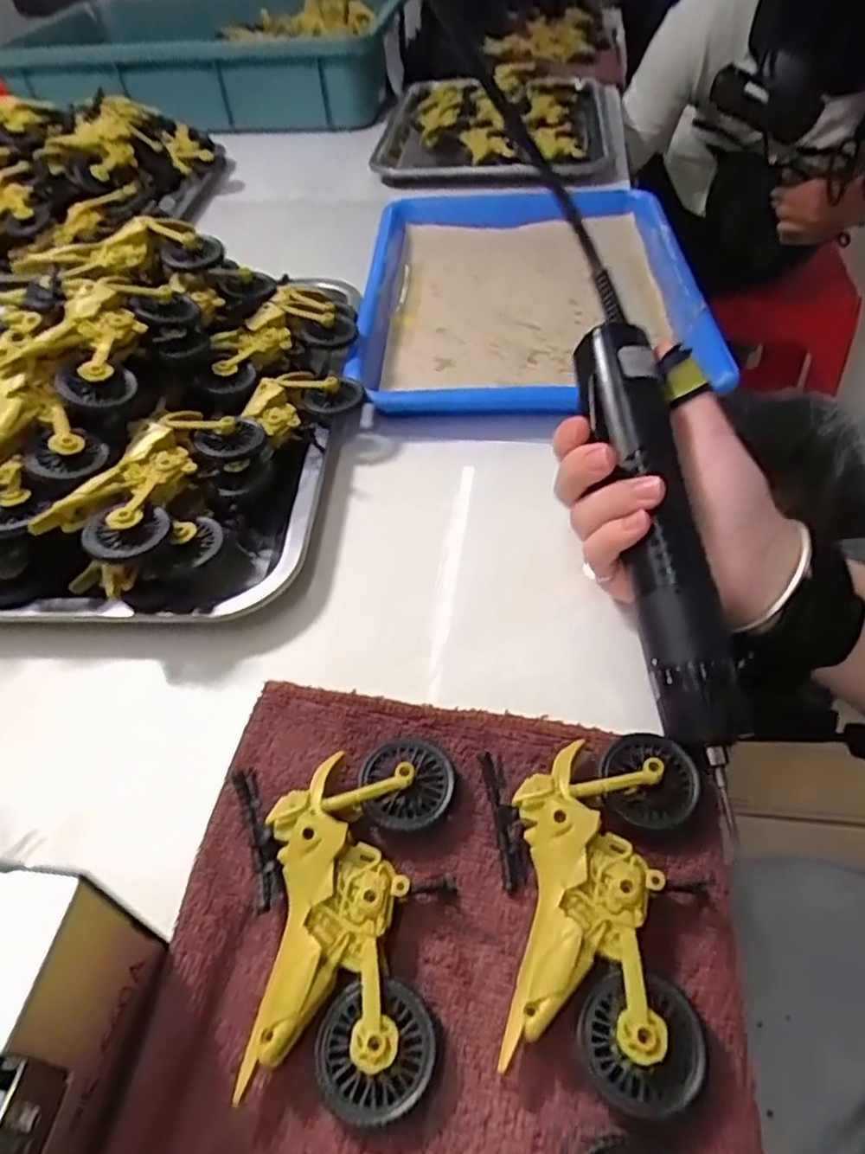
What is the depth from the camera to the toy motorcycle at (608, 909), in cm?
23.5
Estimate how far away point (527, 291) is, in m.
0.533
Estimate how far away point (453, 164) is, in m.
0.772
